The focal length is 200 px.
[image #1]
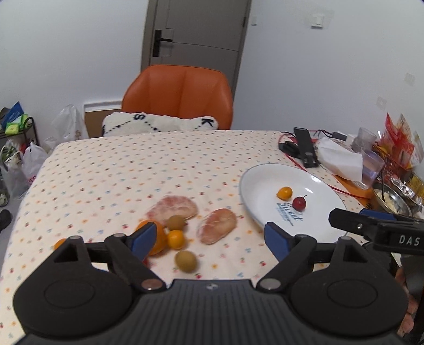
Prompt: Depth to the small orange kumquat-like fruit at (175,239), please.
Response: about 23.7 centimeters

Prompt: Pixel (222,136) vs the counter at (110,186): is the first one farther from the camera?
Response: yes

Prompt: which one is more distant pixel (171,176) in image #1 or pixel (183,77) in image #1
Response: pixel (183,77) in image #1

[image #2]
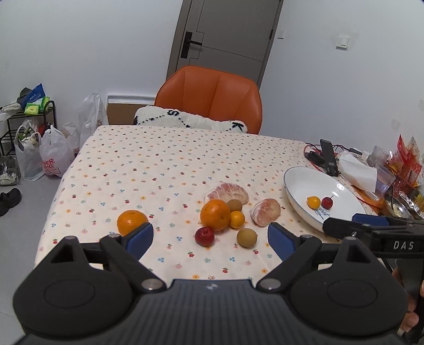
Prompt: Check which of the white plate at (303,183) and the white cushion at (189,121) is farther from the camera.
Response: the white cushion

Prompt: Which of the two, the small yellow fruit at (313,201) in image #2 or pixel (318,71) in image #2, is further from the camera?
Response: pixel (318,71) in image #2

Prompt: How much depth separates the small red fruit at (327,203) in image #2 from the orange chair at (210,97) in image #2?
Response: about 52.3 centimeters

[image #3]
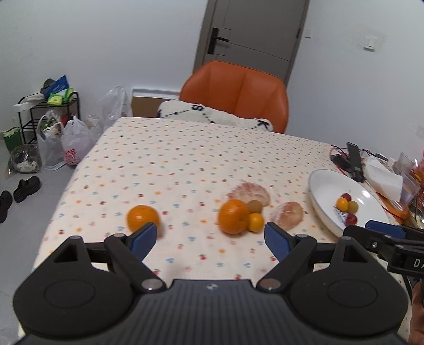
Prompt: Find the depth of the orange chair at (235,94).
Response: about 85.3 centimeters

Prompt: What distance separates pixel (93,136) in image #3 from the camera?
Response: about 134.1 centimeters

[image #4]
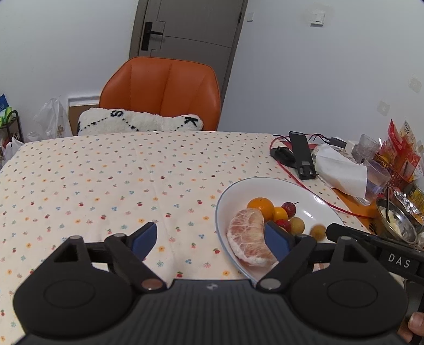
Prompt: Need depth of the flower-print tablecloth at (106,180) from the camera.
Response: about 29.1 centimeters

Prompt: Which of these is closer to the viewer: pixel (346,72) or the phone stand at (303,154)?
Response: the phone stand at (303,154)

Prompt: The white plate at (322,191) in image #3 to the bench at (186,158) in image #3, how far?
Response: about 27.2 centimeters

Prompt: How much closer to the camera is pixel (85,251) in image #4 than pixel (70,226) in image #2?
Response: 13.8 centimeters

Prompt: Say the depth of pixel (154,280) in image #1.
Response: about 6.1 centimeters

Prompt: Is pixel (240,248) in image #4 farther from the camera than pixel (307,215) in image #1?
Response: no

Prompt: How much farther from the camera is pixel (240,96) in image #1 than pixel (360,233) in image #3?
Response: 160.6 centimeters

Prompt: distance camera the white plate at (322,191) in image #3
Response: about 35.5 centimeters

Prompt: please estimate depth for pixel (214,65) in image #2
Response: about 157.7 centimeters

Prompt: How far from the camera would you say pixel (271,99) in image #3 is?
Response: about 79.4 centimeters

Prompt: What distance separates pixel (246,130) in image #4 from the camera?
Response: about 152.8 centimeters

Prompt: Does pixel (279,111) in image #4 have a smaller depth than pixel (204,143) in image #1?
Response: no

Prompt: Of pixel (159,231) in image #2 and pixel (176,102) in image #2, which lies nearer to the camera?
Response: pixel (159,231) in image #2

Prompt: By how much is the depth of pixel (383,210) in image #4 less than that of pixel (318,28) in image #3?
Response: 83.6 centimeters

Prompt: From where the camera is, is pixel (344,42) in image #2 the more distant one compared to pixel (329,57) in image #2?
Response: no

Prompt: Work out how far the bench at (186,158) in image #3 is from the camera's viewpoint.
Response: about 37.6 centimeters

